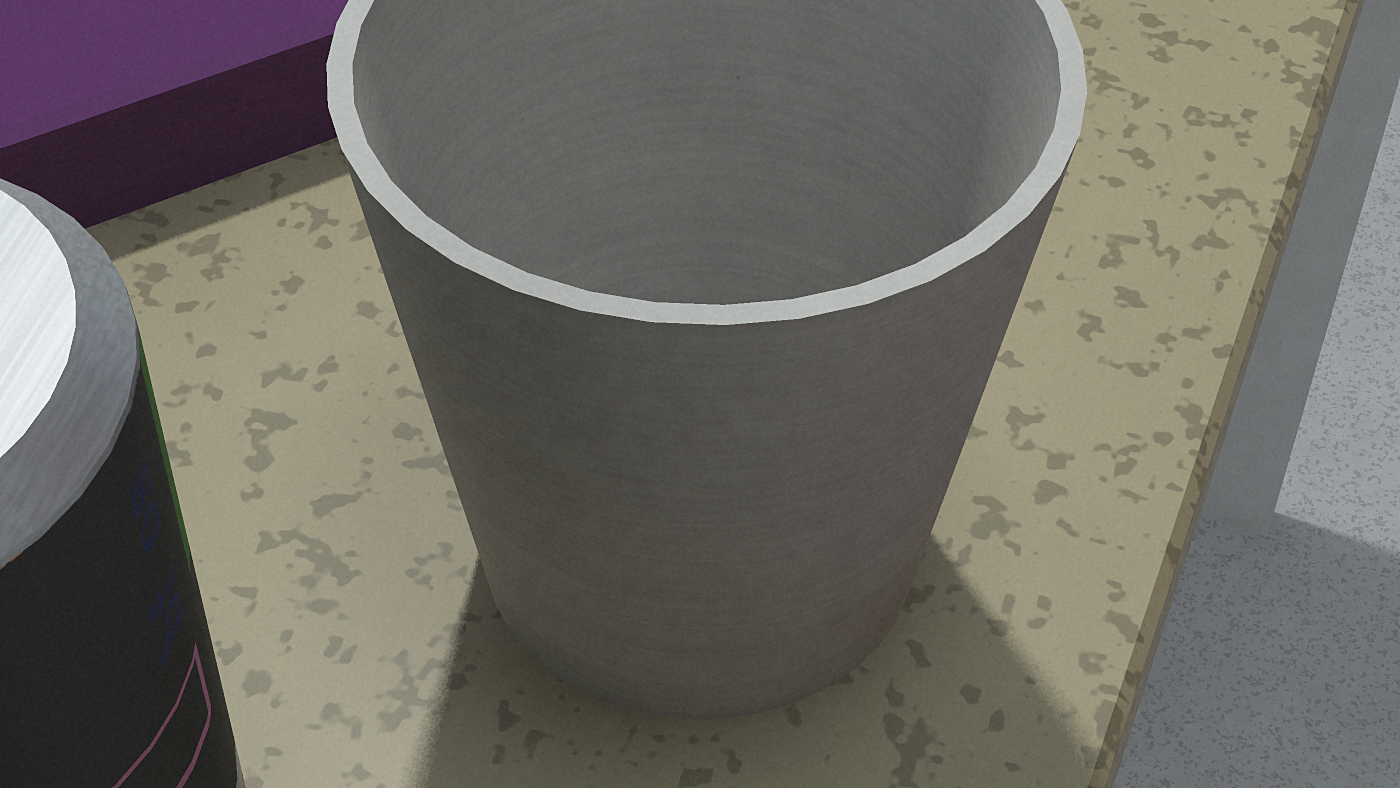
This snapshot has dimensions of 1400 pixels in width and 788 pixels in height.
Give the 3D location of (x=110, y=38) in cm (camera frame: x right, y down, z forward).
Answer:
(-10.4, -6.3, 41.5)

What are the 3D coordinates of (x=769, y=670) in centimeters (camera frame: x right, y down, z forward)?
(0.9, 3.7, 31.1)

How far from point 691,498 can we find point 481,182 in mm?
65

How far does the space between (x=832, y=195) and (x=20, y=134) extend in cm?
13.2

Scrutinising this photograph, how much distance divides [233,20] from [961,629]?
7.06 inches

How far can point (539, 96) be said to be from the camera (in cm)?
31.8

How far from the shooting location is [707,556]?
285 millimetres

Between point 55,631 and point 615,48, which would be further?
point 615,48

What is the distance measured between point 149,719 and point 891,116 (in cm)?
15.3

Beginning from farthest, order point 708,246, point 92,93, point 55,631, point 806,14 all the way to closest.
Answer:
point 92,93, point 708,246, point 806,14, point 55,631

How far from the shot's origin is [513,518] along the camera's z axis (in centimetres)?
29.4

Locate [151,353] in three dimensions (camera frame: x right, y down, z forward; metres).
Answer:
(-0.086, -0.006, 0.367)

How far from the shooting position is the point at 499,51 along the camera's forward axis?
1.016 feet

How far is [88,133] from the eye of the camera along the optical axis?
14.72 inches

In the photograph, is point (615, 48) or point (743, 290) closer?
point (615, 48)

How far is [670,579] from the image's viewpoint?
29.0 centimetres

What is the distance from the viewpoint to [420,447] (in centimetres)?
35.4

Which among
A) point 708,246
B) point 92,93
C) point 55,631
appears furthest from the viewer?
point 92,93

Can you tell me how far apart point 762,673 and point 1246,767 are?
1.039m

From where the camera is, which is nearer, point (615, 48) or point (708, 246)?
point (615, 48)

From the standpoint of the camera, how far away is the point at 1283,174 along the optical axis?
398 millimetres

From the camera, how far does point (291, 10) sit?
0.421m

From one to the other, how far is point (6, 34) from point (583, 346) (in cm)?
20.6
